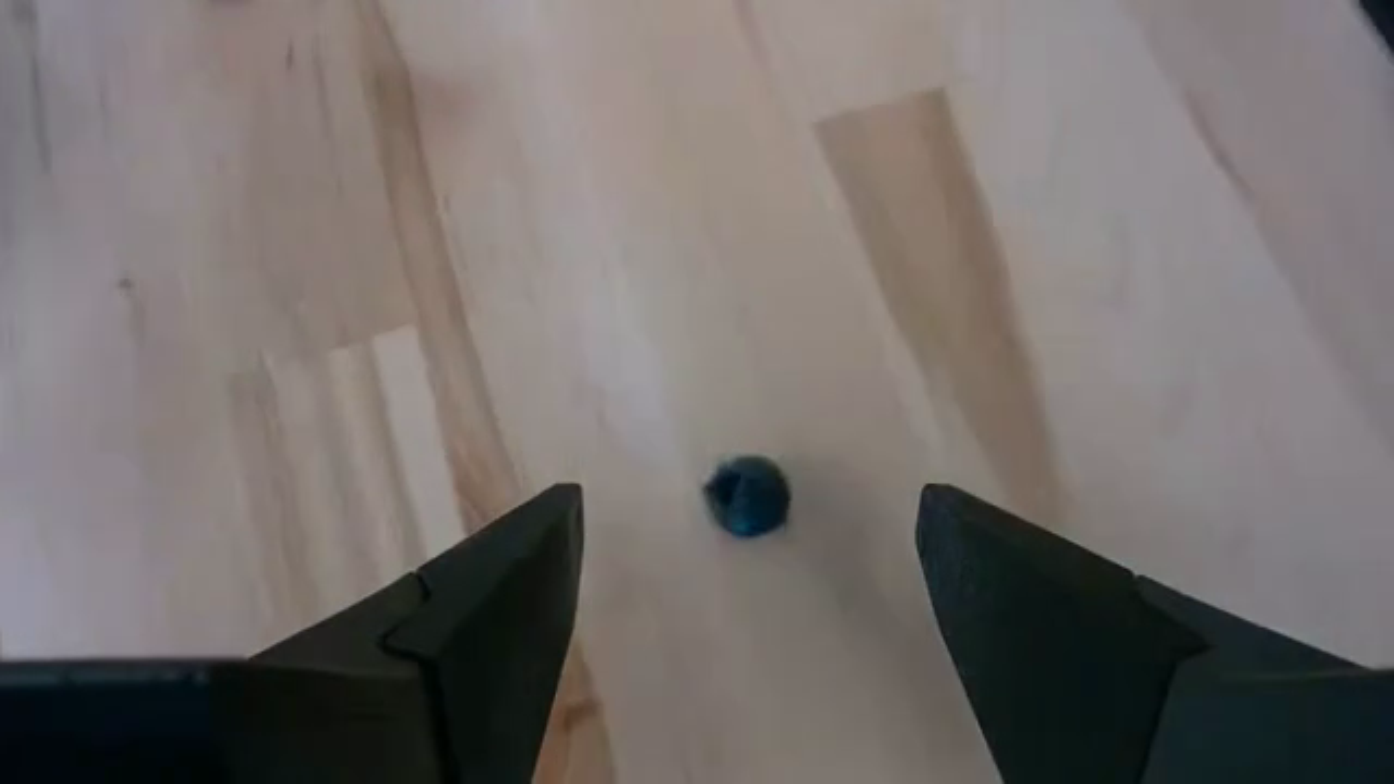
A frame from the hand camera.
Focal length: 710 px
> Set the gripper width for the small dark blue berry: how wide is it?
The real-world width of the small dark blue berry is close to 0.6 inches.
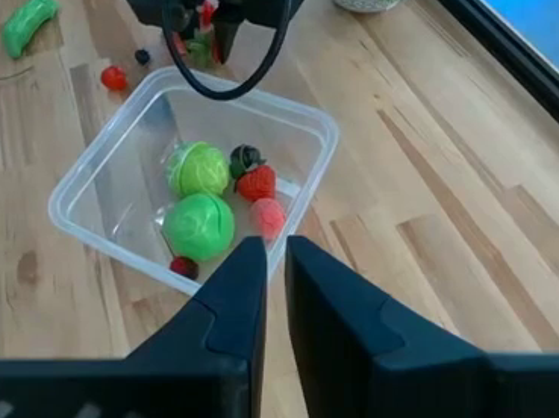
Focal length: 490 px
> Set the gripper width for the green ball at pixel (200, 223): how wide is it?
The real-world width of the green ball at pixel (200, 223) is close to 2.0 inches.
